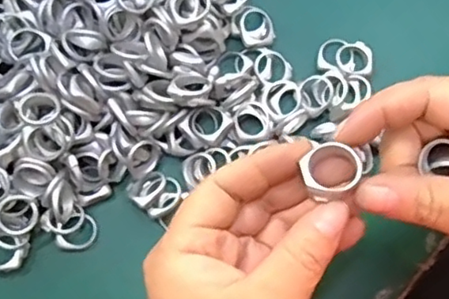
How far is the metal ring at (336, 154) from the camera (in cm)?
24.2
